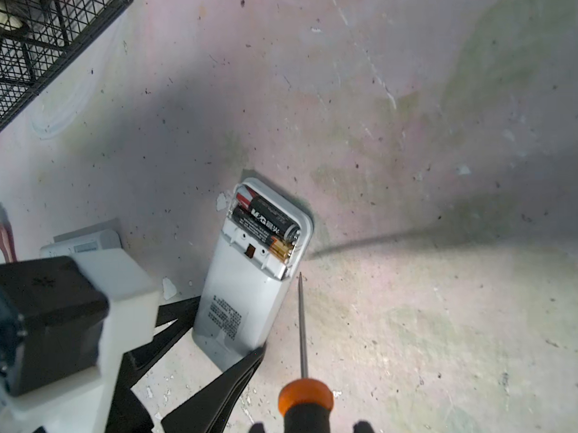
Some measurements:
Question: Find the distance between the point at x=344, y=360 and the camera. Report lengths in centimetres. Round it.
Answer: 18 centimeters

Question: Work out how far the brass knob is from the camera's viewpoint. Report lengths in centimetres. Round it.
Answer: The camera can't see the brass knob from here.

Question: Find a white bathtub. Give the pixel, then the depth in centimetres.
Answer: This photo doesn't show any white bathtub.

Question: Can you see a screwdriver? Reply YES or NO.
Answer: YES

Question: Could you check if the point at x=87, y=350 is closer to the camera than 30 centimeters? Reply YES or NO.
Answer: YES

